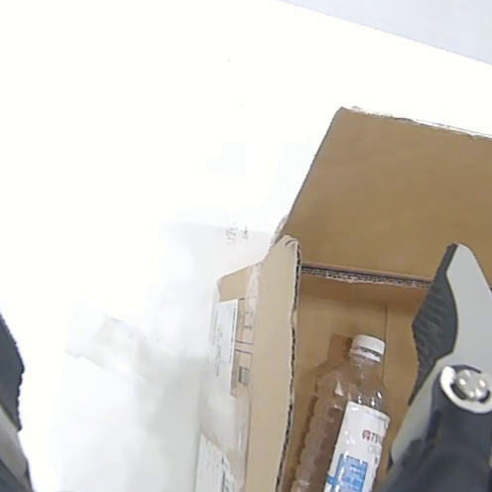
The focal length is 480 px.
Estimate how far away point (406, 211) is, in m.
0.283
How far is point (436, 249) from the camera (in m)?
0.311
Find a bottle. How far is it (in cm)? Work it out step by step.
Position in the image: (338, 459)
Opposite edges: (310, 419), (382, 437)
Span in pixels = √((382 - 310)² + (437 - 419)²) = 74 px
Actual span ≈ 6.4 cm
Distance from the camera = focal length · actual span / span in pixels = 480 · 6.4 / 74 = 41.5 cm
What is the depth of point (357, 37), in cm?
55.8
